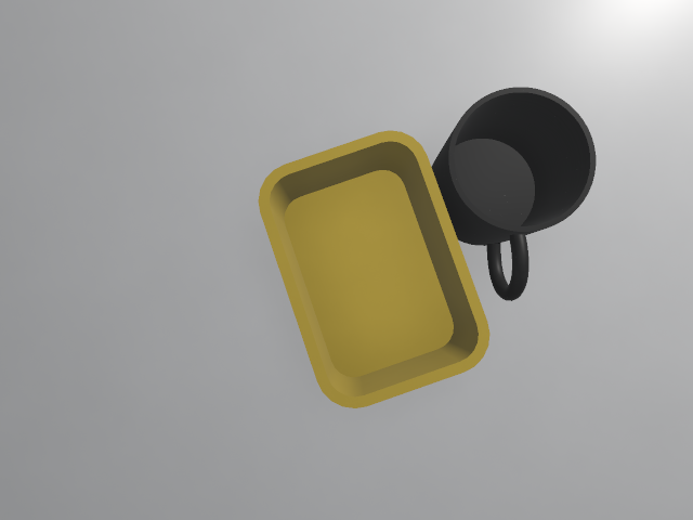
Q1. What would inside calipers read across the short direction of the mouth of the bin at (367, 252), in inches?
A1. 3.8

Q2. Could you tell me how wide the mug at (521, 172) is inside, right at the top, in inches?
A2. 3.2

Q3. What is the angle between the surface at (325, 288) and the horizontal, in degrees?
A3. 0

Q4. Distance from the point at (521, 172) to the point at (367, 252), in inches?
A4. 5.3

